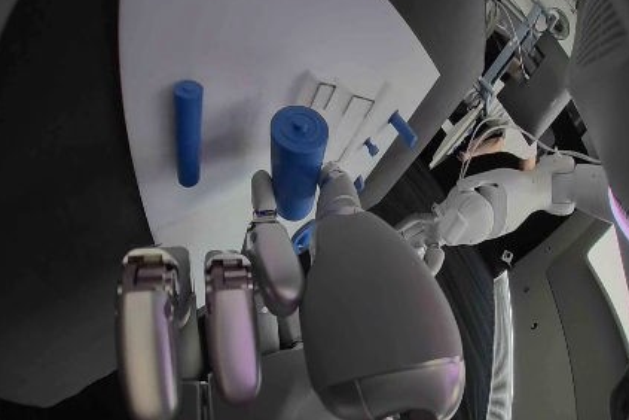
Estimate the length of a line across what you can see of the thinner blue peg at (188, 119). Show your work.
Physical size ~ 5.0 cm
Edges: (188, 81), (188, 186)
Size in pixels = 186 - 81 = 105 px
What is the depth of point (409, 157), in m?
0.562
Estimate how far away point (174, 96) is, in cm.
7.4
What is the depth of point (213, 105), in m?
0.100
